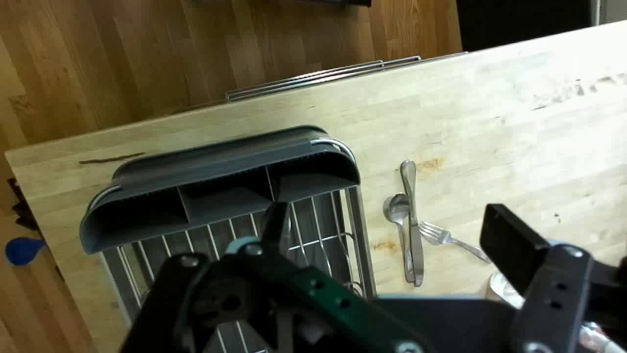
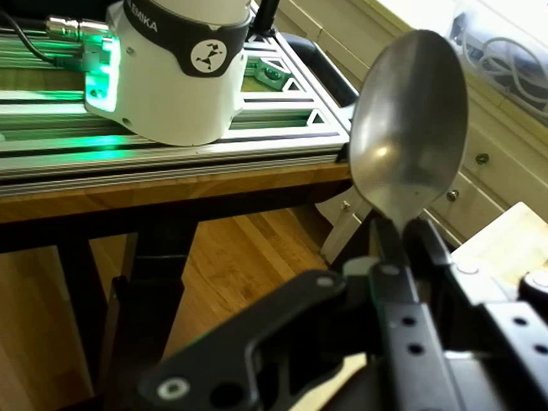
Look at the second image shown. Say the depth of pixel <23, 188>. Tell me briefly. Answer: Close to 45.9 cm.
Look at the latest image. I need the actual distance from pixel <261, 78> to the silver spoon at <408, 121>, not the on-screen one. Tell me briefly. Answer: Close to 60.3 cm.
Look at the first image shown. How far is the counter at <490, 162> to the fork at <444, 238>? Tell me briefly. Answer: Just about 16.1 cm.
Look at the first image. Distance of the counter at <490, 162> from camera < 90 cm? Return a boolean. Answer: true
